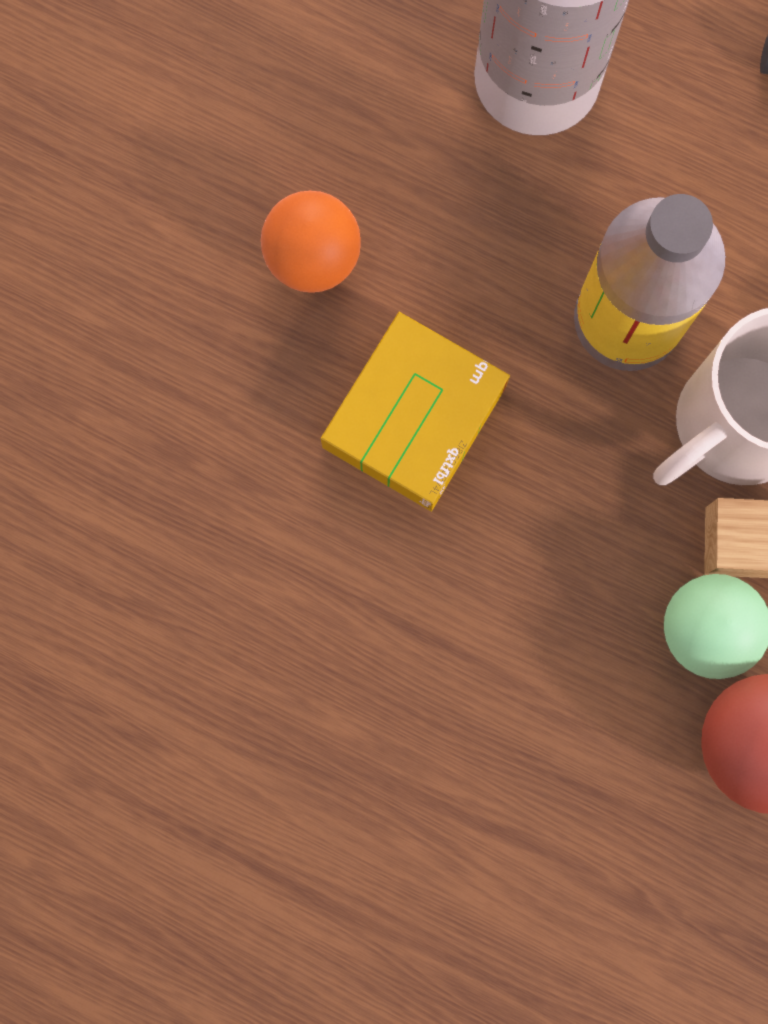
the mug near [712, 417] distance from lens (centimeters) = 75.7
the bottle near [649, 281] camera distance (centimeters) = 71.9
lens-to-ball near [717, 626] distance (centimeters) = 75.8
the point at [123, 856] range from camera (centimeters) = 79.3
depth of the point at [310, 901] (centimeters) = 78.9
